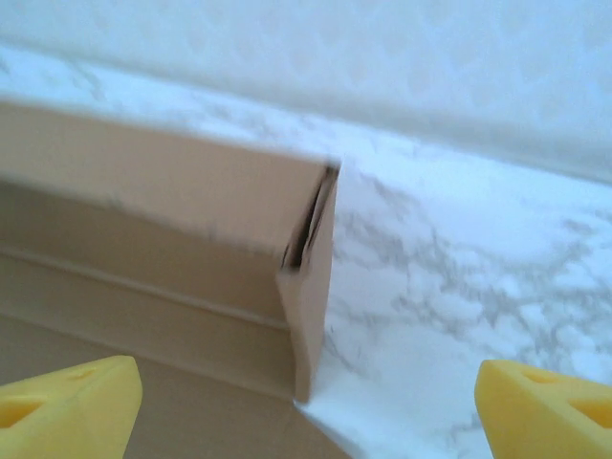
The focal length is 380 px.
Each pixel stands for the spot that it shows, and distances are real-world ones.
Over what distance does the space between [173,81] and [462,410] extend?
0.466 metres

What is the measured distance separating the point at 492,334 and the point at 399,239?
3.96 inches

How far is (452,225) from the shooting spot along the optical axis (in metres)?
0.329

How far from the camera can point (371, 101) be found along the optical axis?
0.414 meters

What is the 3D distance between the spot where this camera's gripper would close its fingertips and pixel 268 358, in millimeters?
170

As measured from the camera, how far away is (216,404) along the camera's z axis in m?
0.235

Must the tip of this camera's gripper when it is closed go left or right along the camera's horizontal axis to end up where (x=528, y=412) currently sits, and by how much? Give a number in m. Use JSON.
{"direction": "right", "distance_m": 0.043}

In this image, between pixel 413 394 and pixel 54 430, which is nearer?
pixel 54 430

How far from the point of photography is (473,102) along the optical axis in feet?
1.234

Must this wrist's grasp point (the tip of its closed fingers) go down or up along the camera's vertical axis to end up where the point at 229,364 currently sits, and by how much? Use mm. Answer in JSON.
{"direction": "down", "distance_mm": 52}

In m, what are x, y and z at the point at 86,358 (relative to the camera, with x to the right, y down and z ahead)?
(-0.148, 0.085, 0.253)

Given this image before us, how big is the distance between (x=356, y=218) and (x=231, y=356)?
0.511 ft

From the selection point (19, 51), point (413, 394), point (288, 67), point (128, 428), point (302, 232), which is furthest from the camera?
point (19, 51)

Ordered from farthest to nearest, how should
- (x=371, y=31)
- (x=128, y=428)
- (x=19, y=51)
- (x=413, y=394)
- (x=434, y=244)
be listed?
(x=19, y=51) > (x=371, y=31) > (x=434, y=244) > (x=413, y=394) > (x=128, y=428)

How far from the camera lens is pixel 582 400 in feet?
0.226

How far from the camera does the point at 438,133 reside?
40.9 cm

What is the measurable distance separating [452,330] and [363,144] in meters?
0.212

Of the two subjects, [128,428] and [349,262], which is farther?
[349,262]

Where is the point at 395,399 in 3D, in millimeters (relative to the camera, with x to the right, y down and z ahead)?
(57, 106, 239)

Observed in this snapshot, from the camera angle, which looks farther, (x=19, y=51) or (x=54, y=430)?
(x=19, y=51)

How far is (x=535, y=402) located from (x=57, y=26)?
0.620 metres

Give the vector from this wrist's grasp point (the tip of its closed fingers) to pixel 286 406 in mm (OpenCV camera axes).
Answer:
(-13, 73, 142)

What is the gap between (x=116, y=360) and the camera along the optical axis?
86 mm

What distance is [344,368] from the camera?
0.251 m

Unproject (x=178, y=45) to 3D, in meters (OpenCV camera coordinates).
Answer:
(-0.149, -0.219, 0.438)

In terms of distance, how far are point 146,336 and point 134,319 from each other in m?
0.017

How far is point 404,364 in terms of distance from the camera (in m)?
0.252
